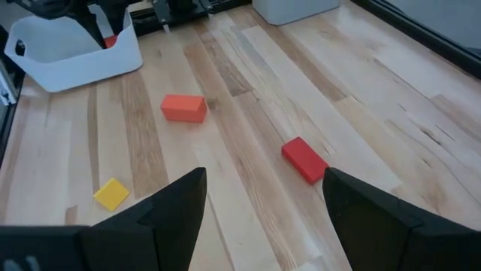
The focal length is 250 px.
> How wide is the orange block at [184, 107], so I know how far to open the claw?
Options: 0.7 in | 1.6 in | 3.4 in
1.6 in
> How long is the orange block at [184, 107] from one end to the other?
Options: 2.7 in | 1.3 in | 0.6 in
2.7 in
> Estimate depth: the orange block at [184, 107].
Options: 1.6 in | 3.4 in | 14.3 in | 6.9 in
14.3 in
